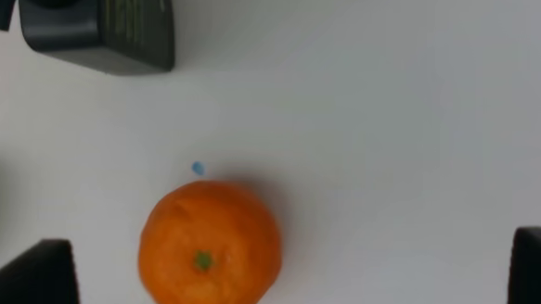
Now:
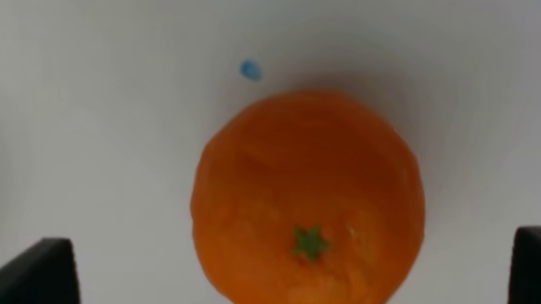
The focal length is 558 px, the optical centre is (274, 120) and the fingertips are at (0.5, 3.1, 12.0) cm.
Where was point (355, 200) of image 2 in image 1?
[232, 238]
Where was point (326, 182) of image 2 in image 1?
[218, 226]
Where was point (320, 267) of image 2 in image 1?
[206, 276]
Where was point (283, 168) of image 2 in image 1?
[196, 215]
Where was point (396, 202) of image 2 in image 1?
[258, 245]
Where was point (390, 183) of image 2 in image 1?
[256, 234]
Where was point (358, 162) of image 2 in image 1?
[240, 220]
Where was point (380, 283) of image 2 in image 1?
[241, 291]
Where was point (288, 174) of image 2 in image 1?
[197, 219]
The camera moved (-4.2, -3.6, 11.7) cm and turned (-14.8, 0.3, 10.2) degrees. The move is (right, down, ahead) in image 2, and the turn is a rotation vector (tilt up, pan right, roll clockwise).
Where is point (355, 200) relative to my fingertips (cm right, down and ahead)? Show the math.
Match in image 1: (232, 238)
Lens distortion: small
Corrected for the turn = (232, 238) rotated by (14.8, -0.3, -10.2) degrees = (238, 99)
Parallax in x = 238 − 355 = -117 px
Pixels from centre = 238 − 274 = -36 px
Depth = (focal length × move right − pixels from centre × move ahead) ÷ parallax = (558 × (-4.2) − (-36) × 11.7) ÷ (-117) = (-2343.6 − (-421.2)) ÷ (-117) = -1922.4 ÷ (-117) = 16.4 cm
Right of the camera = (x − centre x) × depth ÷ focal length = (355 − 274) × 16.4 ÷ 558 = 2.4 cm
Down from the camera = (y − centre y) × depth ÷ focal length = (200 − 120) × 16.4 ÷ 558 = 2.4 cm
From the fingertips = (right, down, depth) − fingertips = (2.4, 2.4, 16.4) − (0.5, 3.1, 12.0) = (1.9, -0.7, 4.4) cm
Would the fingertips close on that exact spot? no
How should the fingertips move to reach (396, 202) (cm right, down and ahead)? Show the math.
Match in image 1: (258, 245)
Lens distortion: small
Corrected for the turn = (258, 245) rotated by (14.8, -0.3, -10.2) degrees = (265, 101)
Parallax in x = 265 − 396 = -131 px
Pixels from centre = 265 − 274 = -9 px
Depth = (focal length × move right − pixels from centre × move ahead) ÷ parallax = (558 × (-4.2) − (-9) × 11.7) ÷ (-131) = (-2343.6 − (-105.3)) ÷ (-131) = -2238.3 ÷ (-131) = 17.1 cm
Right of the camera = (x − centre x) × depth ÷ focal length = (396 − 274) × 17.1 ÷ 558 = 3.7 cm
Down from the camera = (y − centre y) × depth ÷ focal length = (202 − 120) × 17.1 ÷ 558 = 2.5 cm
From the fingertips = (right, down, depth) − fingertips = (3.7, 2.5, 17.1) − (0.5, 3.1, 12.0) = (3.2, -0.6, 5.1) cm
Would the fingertips close on that exact spot? no
